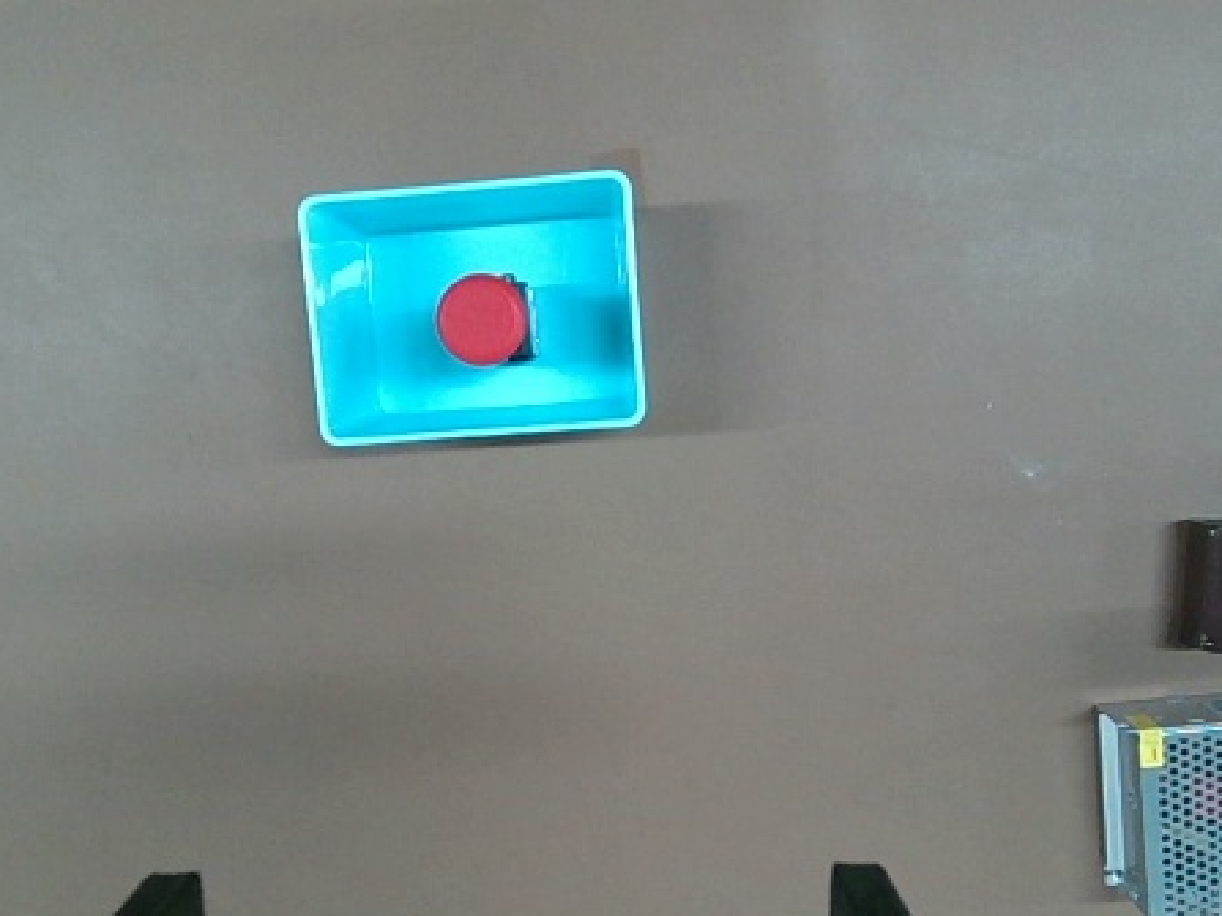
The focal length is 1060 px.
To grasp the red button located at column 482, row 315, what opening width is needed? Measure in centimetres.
~3.8 centimeters
